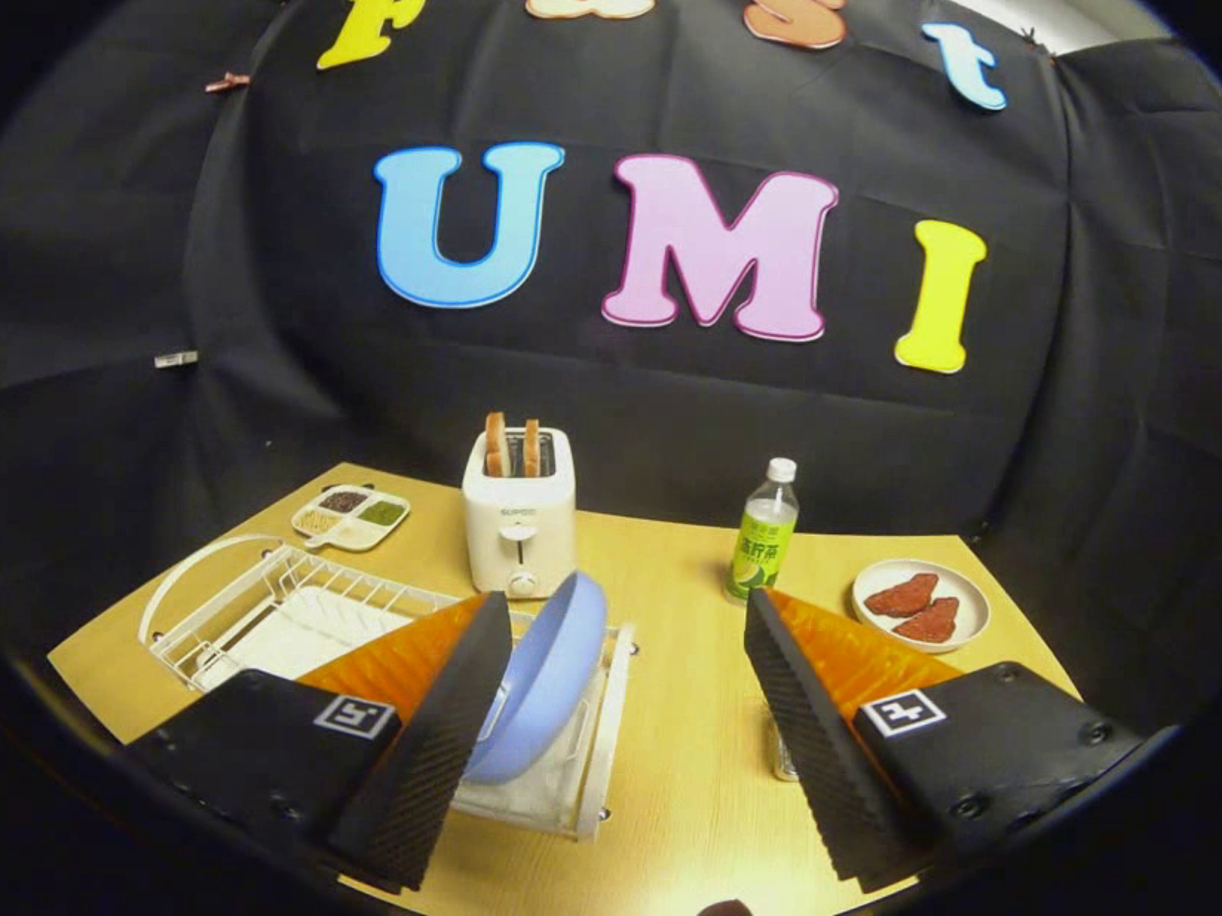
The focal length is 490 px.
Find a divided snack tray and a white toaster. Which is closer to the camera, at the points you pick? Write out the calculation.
Divided snack tray: at (351, 517), depth ~ 58.6 cm
White toaster: at (523, 564), depth ~ 48.4 cm
Depths: 48.4 < 58.6
Closer: white toaster
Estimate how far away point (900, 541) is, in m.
0.674
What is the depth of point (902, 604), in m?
0.491
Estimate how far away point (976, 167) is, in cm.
63.7
